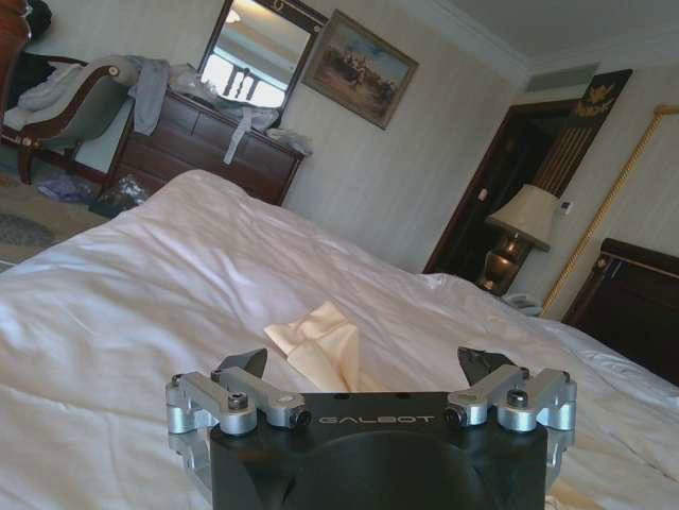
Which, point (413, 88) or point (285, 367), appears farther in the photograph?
point (413, 88)

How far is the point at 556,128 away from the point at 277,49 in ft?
7.710

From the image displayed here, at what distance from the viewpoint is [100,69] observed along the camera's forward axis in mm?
2405

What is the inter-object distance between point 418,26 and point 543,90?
3.812 ft

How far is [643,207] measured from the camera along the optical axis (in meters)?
2.208

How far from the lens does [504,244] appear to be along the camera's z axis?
2.713m

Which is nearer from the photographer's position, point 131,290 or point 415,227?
point 131,290

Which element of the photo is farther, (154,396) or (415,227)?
(415,227)

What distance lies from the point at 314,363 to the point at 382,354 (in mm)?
213

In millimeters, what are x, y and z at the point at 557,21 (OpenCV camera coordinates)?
(1543, -1710, 2973)

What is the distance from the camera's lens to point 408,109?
11.835 ft

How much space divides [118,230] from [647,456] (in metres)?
1.011

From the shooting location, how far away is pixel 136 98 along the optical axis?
2.655 m

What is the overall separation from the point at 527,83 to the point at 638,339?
8.539 ft

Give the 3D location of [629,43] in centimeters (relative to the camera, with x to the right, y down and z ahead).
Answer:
(189.5, -143.3, 273.7)

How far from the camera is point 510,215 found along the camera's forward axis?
2580 millimetres

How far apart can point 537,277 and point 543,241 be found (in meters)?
0.261

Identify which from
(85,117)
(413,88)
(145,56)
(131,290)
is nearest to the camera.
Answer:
(131,290)

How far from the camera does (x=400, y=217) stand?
3.865 metres

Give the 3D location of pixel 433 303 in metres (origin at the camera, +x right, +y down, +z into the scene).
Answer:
(0.287, 0.136, 1.318)

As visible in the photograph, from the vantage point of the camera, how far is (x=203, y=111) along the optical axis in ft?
9.237

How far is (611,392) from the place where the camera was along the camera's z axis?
0.997 metres

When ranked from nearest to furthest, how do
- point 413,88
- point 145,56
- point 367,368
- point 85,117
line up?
1. point 367,368
2. point 85,117
3. point 145,56
4. point 413,88
